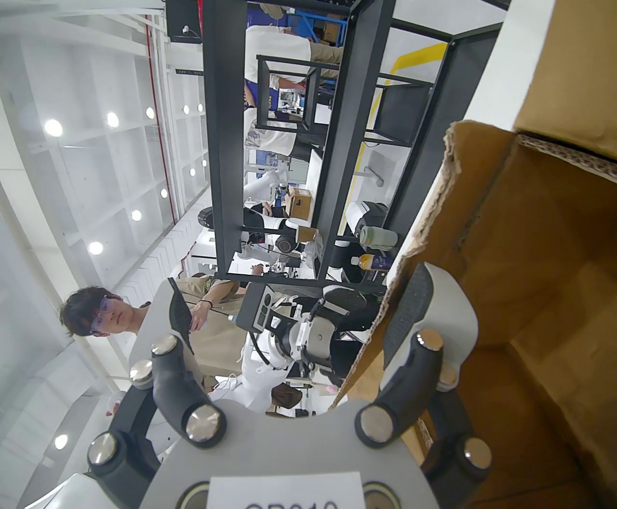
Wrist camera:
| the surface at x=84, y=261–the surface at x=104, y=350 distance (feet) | 4.4 |
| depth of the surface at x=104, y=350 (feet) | 10.9 |
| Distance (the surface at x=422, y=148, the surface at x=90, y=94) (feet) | 15.7 |
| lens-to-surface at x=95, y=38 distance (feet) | 9.7 |
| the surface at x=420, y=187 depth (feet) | 2.7 |
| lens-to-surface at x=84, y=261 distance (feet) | 11.0 |
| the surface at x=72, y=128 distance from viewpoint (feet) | 10.1 |
